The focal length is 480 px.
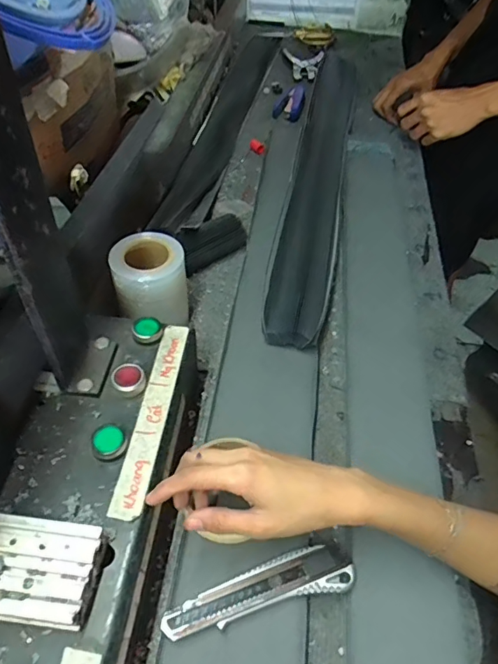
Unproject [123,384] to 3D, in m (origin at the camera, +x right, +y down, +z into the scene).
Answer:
(-0.109, 0.045, 0.418)

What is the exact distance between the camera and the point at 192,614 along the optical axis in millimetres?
355

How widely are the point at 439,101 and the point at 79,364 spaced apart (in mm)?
764

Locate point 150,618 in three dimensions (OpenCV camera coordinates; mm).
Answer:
(-79, 229, 384)

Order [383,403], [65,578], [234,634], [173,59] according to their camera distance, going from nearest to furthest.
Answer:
[65,578] < [234,634] < [383,403] < [173,59]

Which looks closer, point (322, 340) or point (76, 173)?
point (76, 173)

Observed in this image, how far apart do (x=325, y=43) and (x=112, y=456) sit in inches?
53.87

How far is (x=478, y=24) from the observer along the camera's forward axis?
103.3cm

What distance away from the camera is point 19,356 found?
14.73 inches

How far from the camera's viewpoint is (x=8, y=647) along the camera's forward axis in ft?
0.974

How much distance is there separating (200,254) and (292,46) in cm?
97.9

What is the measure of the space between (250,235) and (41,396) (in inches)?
15.18

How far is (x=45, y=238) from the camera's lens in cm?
34.4

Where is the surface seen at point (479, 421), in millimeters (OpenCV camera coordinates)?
(811, 314, 1697)

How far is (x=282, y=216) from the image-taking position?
0.703m

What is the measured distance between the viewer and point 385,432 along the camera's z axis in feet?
1.603

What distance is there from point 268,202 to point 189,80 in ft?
1.184

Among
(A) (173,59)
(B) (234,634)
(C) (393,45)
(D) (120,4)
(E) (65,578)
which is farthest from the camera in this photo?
(C) (393,45)

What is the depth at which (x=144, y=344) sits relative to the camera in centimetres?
46.4

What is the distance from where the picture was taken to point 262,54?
129.1cm

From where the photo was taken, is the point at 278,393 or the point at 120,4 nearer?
the point at 278,393

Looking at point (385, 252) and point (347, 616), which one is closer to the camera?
point (347, 616)

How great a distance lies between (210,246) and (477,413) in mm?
1417
